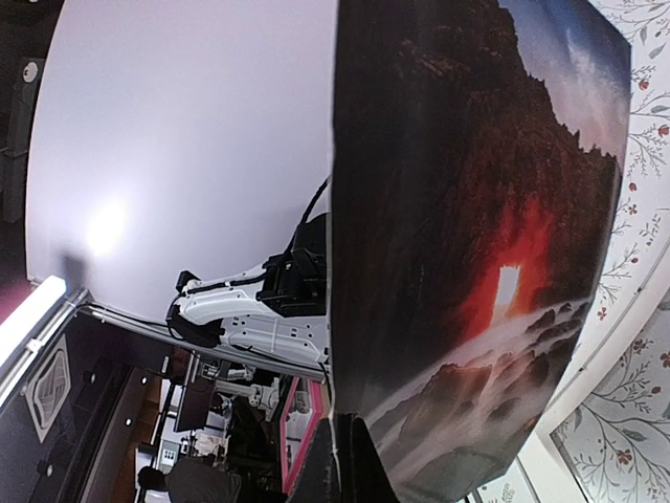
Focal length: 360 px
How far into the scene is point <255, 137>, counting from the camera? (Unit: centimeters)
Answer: About 67.8 cm.
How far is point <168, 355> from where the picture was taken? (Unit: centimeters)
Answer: About 95.4 cm.
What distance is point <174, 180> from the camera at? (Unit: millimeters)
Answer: About 688 mm.
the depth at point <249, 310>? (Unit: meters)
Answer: About 0.494 m.
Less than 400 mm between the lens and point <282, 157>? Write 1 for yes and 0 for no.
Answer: 0
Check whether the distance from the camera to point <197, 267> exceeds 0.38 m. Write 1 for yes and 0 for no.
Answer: 1
